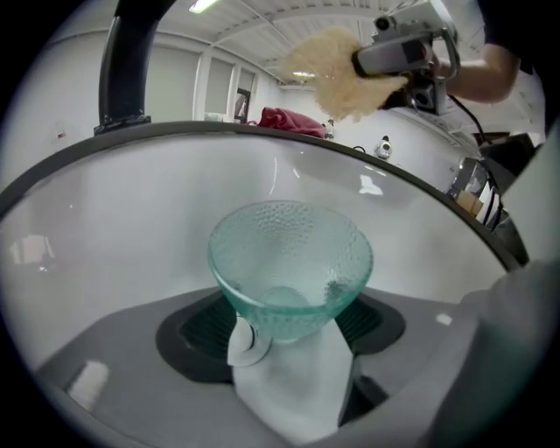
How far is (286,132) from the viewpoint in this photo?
191mm

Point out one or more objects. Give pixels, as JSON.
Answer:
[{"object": "cup", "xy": [291, 263]}]

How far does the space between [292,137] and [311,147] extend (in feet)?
0.115

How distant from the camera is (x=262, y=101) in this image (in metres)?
3.335

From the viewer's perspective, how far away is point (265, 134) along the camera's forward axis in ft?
0.556

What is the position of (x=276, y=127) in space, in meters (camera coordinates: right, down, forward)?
(-0.013, -0.169, 0.208)

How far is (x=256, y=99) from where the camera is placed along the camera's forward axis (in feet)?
10.439

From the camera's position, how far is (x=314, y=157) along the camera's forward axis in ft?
0.616

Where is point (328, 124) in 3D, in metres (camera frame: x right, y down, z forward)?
(1.339, -2.859, 3.284)

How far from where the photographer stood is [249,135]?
148 millimetres

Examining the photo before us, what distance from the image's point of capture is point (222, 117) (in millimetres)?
2789

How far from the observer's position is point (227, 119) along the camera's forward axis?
2.888m
